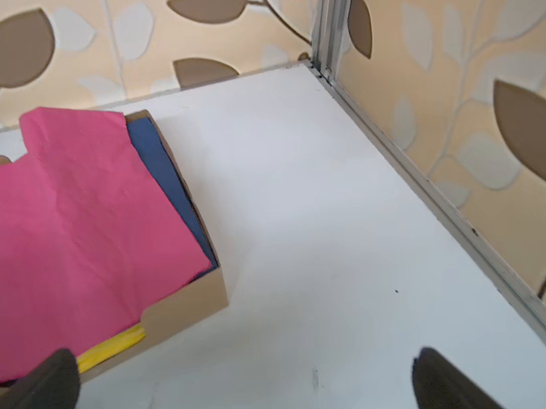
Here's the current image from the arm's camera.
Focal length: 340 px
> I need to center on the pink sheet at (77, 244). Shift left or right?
Easy: left.
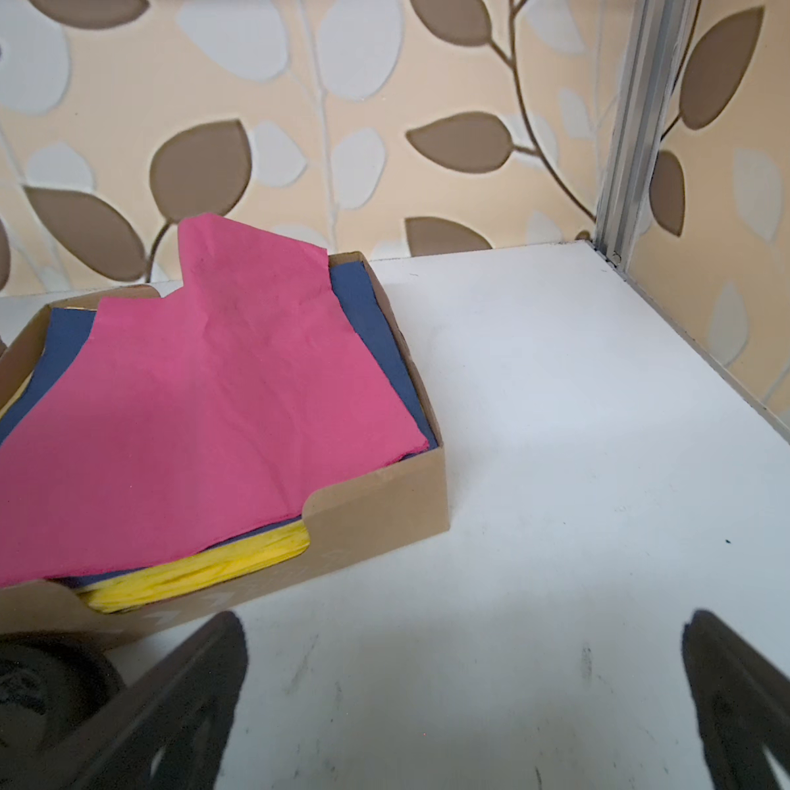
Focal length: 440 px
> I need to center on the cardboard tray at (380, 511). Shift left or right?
Easy: left.
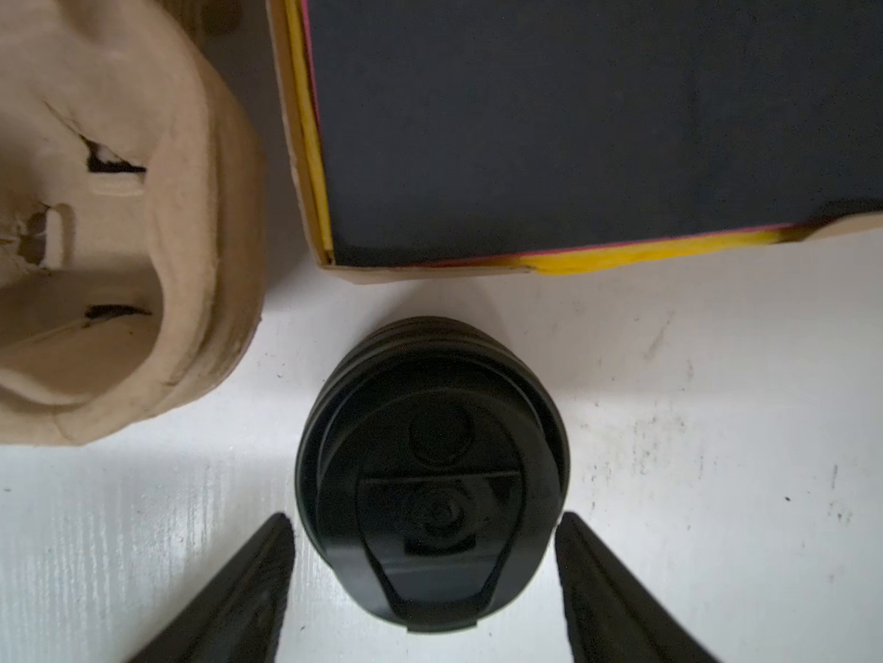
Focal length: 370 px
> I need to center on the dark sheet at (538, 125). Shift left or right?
Easy: right.
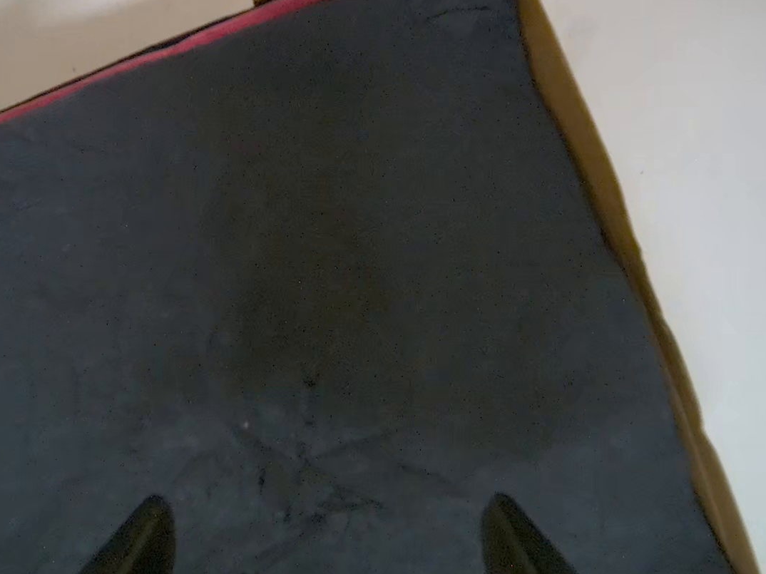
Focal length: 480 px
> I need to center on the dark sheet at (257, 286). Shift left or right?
Easy: left.
